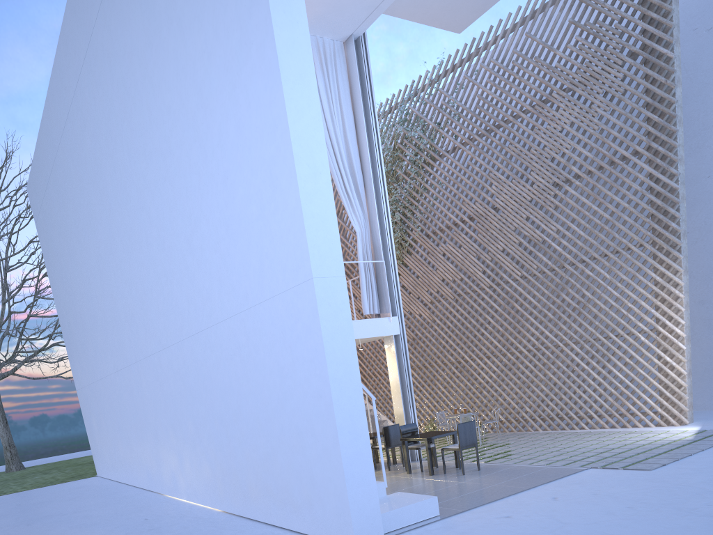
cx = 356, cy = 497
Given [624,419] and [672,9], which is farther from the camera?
[624,419]

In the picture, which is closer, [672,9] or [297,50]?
[297,50]

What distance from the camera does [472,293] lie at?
6716 millimetres

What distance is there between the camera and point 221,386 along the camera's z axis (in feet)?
13.3

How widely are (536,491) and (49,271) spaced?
26.8 feet

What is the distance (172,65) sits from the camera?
11.5 feet

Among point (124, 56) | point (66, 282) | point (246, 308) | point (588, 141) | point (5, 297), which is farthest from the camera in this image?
point (5, 297)

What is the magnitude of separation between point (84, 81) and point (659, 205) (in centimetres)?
515

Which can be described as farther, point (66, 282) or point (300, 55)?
point (66, 282)

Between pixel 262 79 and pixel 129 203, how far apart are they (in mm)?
2553

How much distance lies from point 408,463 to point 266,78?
2.98 metres

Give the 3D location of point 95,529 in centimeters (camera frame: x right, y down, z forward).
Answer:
(-217, 27, 478)

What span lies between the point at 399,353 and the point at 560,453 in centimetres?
177

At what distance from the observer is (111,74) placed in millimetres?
4396

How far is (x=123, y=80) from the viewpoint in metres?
4.22

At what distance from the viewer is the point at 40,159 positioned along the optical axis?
7237 mm

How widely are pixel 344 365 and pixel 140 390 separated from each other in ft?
12.1

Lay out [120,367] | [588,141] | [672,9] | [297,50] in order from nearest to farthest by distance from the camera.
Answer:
1. [297,50]
2. [672,9]
3. [588,141]
4. [120,367]

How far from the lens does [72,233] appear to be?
675 centimetres

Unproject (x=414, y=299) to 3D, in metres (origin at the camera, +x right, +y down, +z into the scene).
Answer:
(0.75, -2.56, 7.39)

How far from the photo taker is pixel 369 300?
17.6 feet

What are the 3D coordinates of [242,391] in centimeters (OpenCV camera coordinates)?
(-75, -71, 378)

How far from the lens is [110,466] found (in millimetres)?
8230
